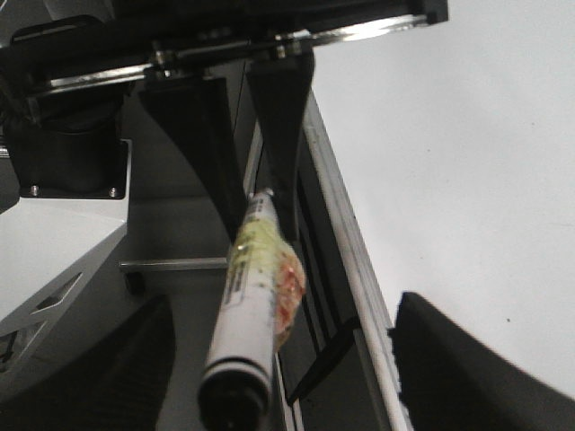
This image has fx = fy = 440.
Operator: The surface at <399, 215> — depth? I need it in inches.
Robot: 12.9 in.
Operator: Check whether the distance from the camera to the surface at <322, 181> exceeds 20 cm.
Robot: Yep.
